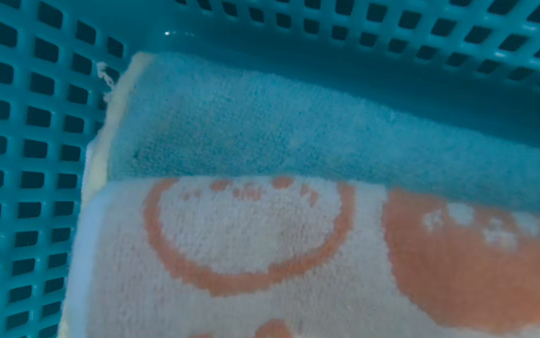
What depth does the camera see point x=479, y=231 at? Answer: 3.6 inches
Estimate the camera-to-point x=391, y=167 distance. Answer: 4.8 inches
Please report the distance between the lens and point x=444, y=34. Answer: 4.3 inches
